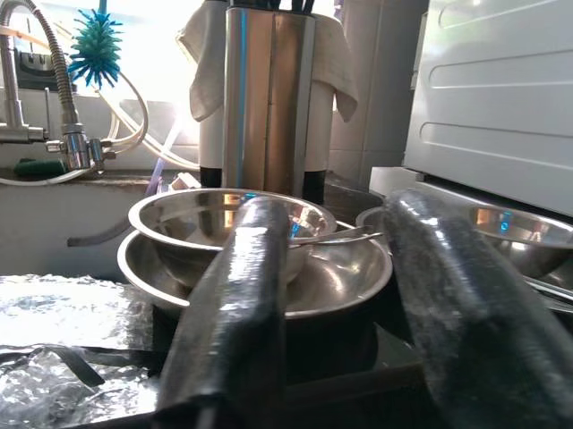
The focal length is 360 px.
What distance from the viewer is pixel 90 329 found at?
0.579 ft

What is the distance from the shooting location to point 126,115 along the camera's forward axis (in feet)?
1.77

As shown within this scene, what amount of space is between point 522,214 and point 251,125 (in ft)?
0.99

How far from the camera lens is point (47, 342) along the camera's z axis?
16.1cm

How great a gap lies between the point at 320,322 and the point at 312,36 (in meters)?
0.36

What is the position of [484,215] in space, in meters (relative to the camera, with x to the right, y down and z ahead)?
(0.195, 0.006, 0.343)

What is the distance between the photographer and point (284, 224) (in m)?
0.09

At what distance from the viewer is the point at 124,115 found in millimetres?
538

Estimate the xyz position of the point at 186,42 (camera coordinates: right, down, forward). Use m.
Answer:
(-0.138, -0.237, 0.498)

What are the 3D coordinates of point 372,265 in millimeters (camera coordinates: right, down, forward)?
(59, 38, 241)

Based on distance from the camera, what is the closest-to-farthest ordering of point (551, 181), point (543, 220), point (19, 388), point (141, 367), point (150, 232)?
point (19, 388), point (141, 367), point (150, 232), point (543, 220), point (551, 181)

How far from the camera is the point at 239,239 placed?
0.251 ft

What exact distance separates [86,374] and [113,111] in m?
0.48

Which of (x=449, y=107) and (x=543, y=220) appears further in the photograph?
(x=449, y=107)

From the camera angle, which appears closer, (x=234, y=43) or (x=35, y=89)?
(x=234, y=43)

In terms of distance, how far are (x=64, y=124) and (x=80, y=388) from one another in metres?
0.37

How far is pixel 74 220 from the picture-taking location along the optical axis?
57.6 centimetres

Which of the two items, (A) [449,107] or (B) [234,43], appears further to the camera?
(A) [449,107]

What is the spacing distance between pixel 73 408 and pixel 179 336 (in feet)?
0.36

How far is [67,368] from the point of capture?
0.477 feet

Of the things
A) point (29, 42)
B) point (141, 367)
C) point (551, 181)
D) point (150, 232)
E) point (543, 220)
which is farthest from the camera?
point (29, 42)

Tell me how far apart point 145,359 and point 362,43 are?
0.71 meters

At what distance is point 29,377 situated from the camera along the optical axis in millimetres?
141
